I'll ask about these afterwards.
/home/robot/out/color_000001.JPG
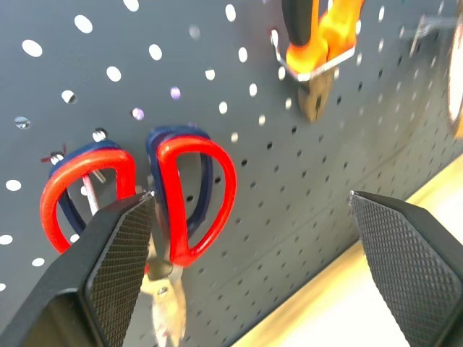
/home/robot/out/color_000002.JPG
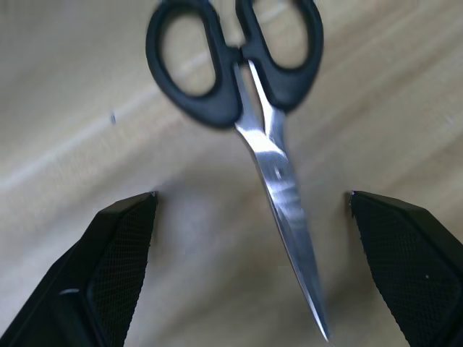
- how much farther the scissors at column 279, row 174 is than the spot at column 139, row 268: 25 millimetres
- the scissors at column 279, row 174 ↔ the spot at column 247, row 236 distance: 27 millimetres
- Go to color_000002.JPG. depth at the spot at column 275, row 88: 108 millimetres
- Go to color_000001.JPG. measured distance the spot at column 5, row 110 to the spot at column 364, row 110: 247 millimetres
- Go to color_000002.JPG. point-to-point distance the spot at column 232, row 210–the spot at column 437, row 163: 86 millimetres
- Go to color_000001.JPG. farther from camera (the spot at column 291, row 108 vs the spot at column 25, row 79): the spot at column 291, row 108
